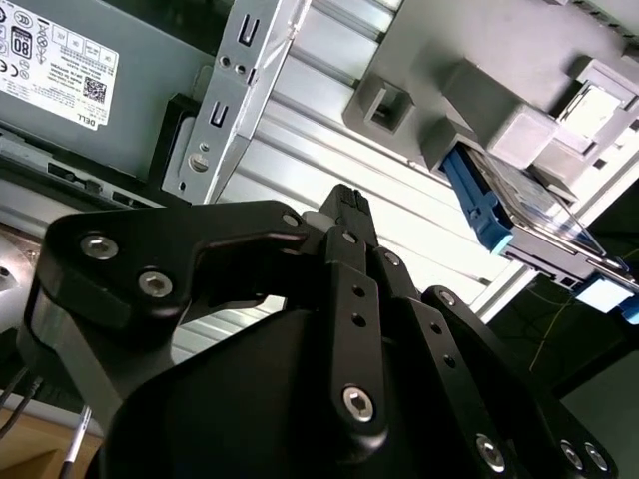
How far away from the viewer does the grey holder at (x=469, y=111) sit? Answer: 25.6cm.
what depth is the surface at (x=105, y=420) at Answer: 6.4cm.
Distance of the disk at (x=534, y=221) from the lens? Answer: 23.4cm.
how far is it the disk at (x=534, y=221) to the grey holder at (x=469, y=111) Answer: 8.2cm.
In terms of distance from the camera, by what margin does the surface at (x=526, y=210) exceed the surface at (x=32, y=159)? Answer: 4.6cm.
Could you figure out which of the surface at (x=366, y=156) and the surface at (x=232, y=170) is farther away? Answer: The surface at (x=366, y=156).
